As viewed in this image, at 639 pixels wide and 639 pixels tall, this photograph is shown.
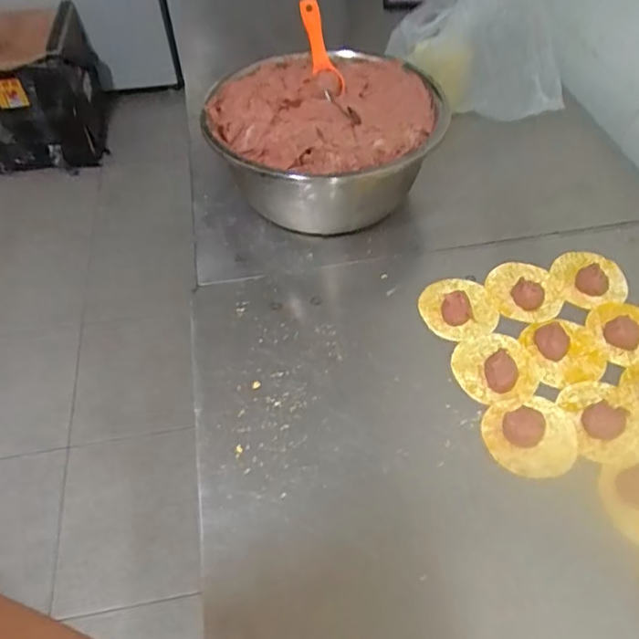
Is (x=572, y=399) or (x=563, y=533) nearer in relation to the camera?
(x=563, y=533)

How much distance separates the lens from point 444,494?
48.8cm

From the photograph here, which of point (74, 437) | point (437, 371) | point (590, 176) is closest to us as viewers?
point (437, 371)

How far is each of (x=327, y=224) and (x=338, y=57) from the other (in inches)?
8.72

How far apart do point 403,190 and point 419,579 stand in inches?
16.38

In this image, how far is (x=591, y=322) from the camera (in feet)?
1.947

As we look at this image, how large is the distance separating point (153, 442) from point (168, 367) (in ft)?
0.772

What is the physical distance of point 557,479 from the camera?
1.610 ft

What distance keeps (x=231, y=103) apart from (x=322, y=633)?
1.840 feet

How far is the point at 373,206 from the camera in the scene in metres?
0.658

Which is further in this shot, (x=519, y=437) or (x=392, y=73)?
(x=392, y=73)

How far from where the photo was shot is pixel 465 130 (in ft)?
2.523

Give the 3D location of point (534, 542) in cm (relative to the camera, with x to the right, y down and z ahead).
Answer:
(17.4, 18.0, 45.5)

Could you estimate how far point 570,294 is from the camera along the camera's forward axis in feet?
2.020

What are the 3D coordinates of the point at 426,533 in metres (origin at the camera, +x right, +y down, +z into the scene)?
(0.089, 0.178, 0.467)

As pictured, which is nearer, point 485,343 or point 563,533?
point 563,533

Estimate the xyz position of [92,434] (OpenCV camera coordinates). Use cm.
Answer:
(-56.1, 28.3, 139.1)

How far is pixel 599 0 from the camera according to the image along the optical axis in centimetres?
72.9

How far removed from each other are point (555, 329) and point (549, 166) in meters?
0.305

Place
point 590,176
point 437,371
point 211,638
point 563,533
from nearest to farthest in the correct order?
1. point 211,638
2. point 563,533
3. point 437,371
4. point 590,176

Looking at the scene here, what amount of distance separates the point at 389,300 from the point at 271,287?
133mm

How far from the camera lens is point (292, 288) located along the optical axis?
63.9 cm

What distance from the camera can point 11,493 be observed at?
1.297m
